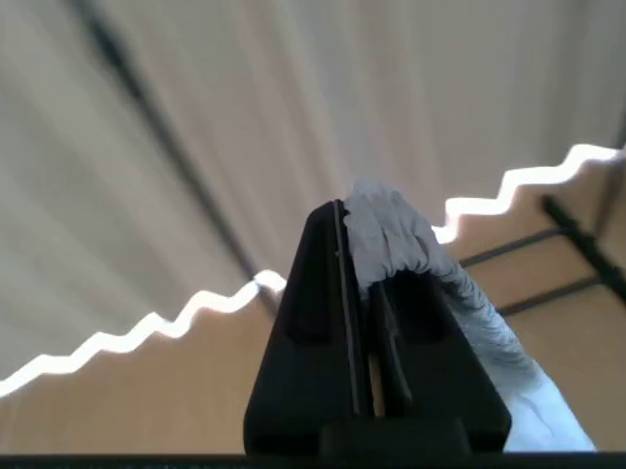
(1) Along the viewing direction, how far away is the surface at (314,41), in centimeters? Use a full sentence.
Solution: The z-distance from the camera to the surface at (314,41) is 75.0 centimeters.
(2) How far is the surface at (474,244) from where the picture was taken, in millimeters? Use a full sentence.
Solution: The surface at (474,244) has a depth from the camera of 1150 millimeters.
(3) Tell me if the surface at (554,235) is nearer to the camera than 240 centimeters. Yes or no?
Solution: yes
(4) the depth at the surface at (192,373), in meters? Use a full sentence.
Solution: The depth of the surface at (192,373) is 1.131 meters.
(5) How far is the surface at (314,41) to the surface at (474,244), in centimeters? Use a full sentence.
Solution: Measured point to point, the surface at (314,41) and the surface at (474,244) are 69.6 centimeters apart.
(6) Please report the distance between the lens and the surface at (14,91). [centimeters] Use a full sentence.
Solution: The z-distance from the camera to the surface at (14,91) is 71.8 centimeters.
